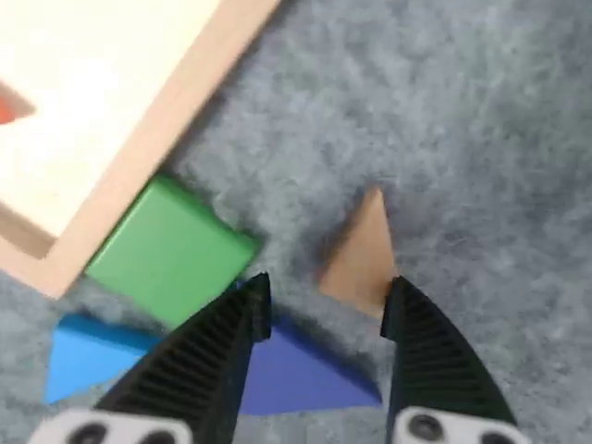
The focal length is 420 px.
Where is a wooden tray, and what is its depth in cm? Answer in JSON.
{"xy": [158, 149], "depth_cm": 10.6}
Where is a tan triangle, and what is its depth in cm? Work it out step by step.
Position in the image: (361, 254)
Endpoints: (339, 235), (394, 261)
Apparent size = √((394 − 339)² + (261 − 235)²) = 61 px
Physical size ≈ 1.7 cm
Distance from the camera = focal length × physical size ÷ apparent size = 420 × 1.7 ÷ 61 = 11.7 cm
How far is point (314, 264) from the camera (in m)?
0.130
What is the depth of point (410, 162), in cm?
11.7
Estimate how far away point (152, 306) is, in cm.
12.4
